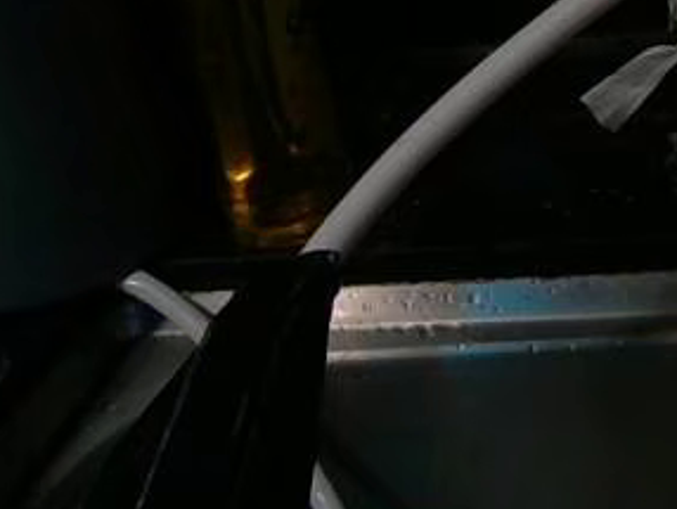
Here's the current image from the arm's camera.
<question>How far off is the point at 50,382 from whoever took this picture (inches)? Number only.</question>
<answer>15.7</answer>
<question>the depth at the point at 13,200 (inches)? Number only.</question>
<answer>15.6</answer>
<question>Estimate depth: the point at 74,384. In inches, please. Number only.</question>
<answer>16.1</answer>
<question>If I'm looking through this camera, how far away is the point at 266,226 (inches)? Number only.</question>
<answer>17.2</answer>
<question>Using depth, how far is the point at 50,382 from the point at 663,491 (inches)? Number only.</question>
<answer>9.8</answer>
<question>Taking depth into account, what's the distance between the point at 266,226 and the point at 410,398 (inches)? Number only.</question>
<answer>4.0</answer>
